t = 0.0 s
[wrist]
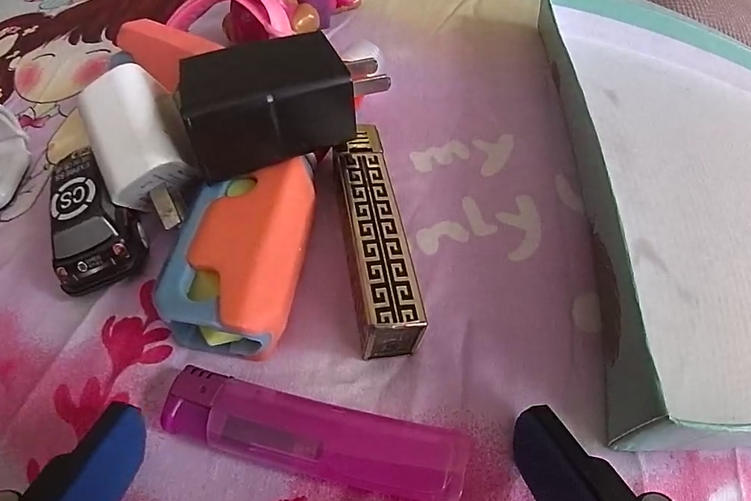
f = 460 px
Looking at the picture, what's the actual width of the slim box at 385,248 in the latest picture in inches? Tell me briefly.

About 0.7 inches, judging by the image.

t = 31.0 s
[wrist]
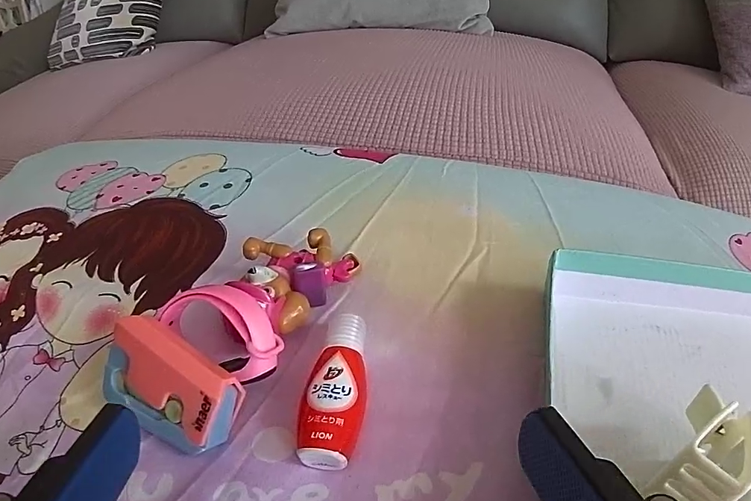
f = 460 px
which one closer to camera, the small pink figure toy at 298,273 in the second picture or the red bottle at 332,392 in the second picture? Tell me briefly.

The red bottle is nearer.

